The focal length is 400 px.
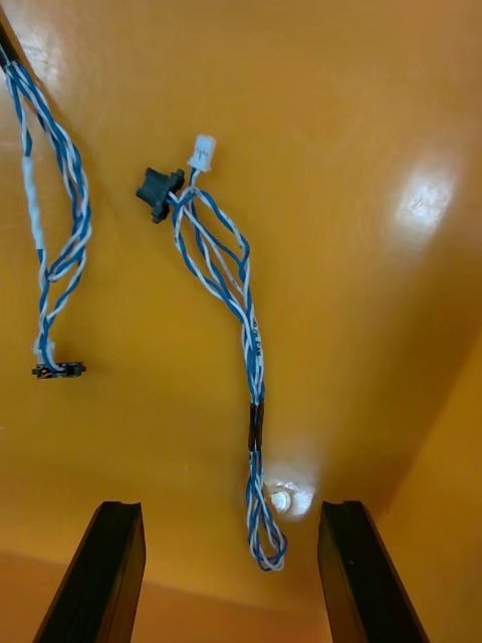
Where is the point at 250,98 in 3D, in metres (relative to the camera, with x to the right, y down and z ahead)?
(0.005, -0.061, 0.107)

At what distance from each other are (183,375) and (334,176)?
0.08 metres

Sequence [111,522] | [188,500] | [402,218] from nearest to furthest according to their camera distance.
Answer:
[111,522] < [402,218] < [188,500]

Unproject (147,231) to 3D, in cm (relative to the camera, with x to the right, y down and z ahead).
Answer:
(-2.5, -2.6, 11.7)

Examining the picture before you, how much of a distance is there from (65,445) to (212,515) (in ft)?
0.20

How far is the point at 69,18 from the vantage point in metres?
0.10

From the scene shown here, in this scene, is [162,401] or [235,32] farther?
[162,401]

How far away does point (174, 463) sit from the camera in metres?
0.14

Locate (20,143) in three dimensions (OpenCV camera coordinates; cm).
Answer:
(-5.8, -4.9, 10.8)

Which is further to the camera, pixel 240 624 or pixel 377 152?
pixel 240 624

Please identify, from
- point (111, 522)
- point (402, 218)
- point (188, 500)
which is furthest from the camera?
point (188, 500)

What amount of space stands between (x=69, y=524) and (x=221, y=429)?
0.235 feet

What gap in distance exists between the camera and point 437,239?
11.9 centimetres

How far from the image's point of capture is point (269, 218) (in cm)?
11.7

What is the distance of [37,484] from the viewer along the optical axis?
14.4 centimetres

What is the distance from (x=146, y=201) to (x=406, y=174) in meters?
0.07

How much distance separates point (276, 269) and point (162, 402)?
0.192 ft

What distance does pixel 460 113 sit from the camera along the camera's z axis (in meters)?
0.11

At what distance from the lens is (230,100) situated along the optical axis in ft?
0.35

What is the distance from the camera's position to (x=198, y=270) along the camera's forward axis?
0.11 metres

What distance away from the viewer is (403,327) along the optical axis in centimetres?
12.8

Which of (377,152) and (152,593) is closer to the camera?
(377,152)

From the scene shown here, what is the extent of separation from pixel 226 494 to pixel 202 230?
97 millimetres
